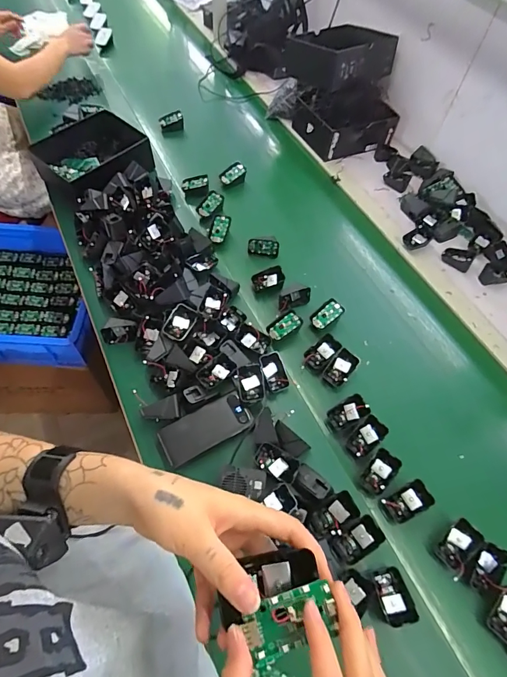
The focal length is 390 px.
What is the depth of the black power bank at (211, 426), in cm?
65.9
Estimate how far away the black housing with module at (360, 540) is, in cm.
58.4
